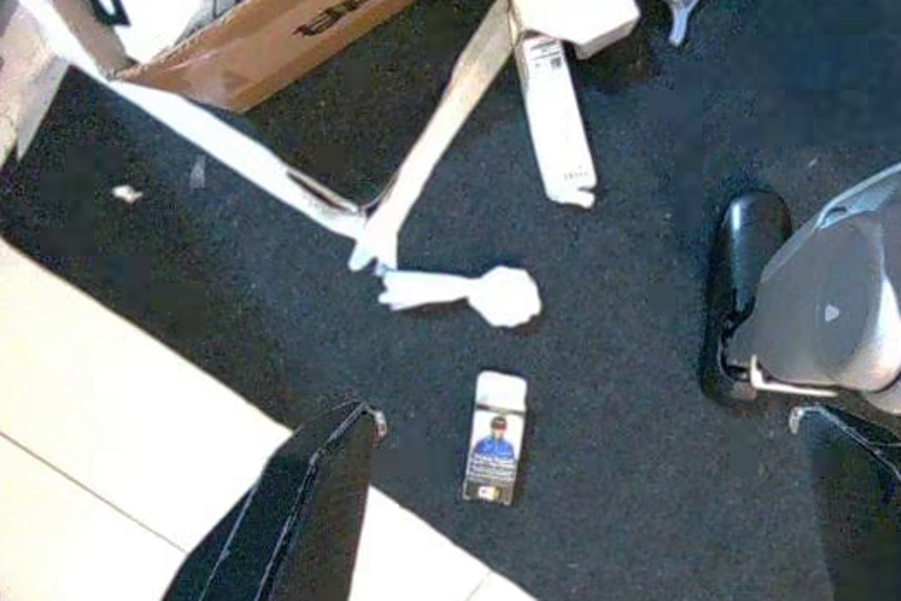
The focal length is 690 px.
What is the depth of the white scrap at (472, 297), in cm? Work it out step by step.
Physical size ≈ 14.4 cm
Endpoints: (380, 297), (539, 297)
Size in pixels = 539 - 380 = 159 px
Depth = focal length · physical size / size in pixels = 690 · 14.4 / 159 = 62.5 cm
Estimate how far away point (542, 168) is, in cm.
60.2
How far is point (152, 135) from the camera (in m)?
0.614
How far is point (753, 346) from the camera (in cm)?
50.7
